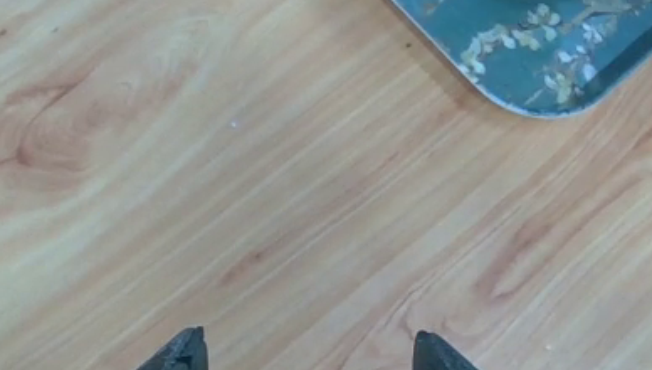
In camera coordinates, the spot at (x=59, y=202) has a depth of 33.7 centimetres.
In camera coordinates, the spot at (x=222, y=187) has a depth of 34.6 centimetres.
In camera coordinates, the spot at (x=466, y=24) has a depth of 37.9 centimetres.
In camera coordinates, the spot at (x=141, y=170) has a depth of 34.5 centimetres.
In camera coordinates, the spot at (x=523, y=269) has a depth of 34.8 centimetres.
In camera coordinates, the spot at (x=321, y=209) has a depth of 34.8 centimetres.
